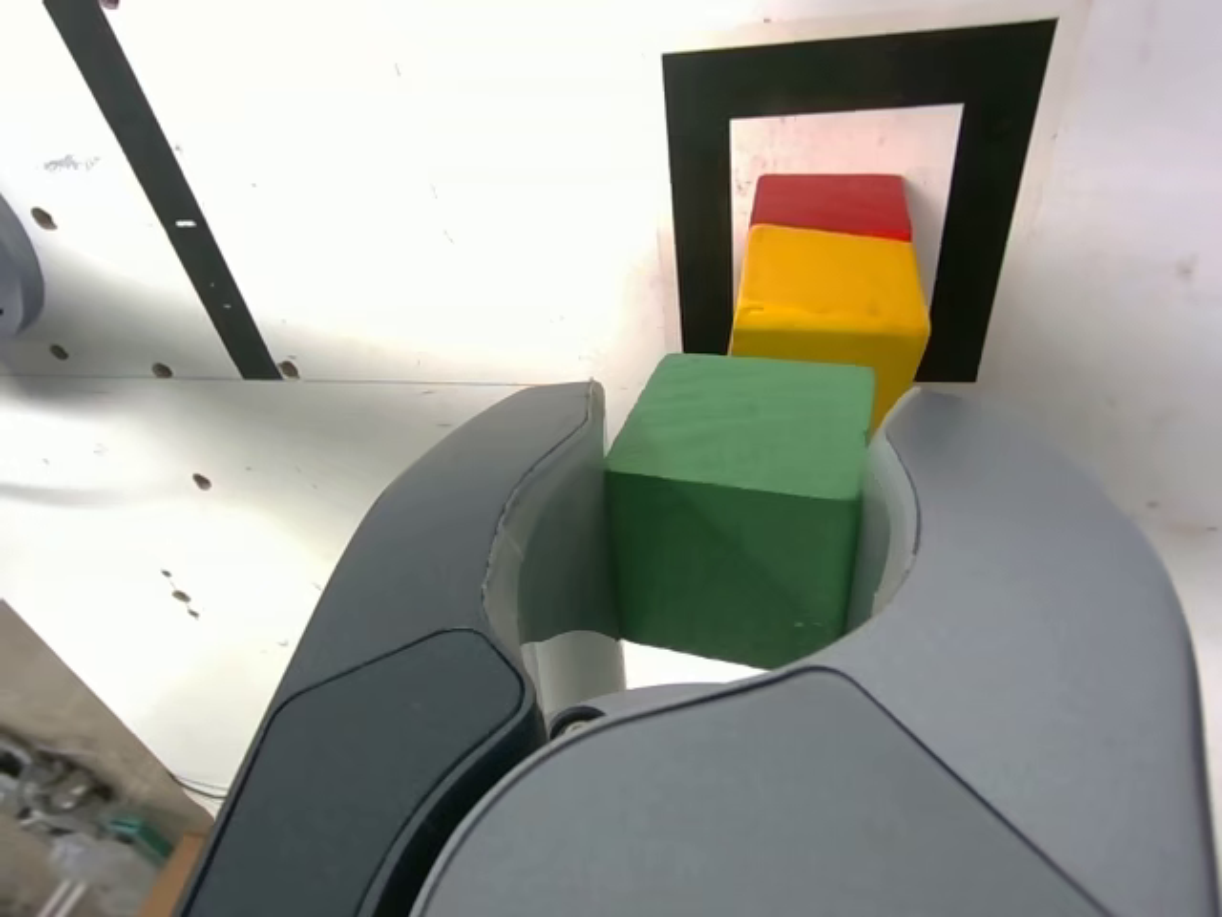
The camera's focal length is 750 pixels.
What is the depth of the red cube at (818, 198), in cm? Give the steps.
Actual size ≈ 4.0 cm
Edge pixels: (757, 192), (907, 208)
Apparent size = √((907 − 757)² + (208 − 192)²) = 151 px
Depth = focal length × actual size / apparent size = 750 × 4.0 / 151 = 19.9 cm
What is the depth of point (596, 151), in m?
0.22
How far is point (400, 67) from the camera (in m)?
0.22
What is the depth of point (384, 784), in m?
0.06
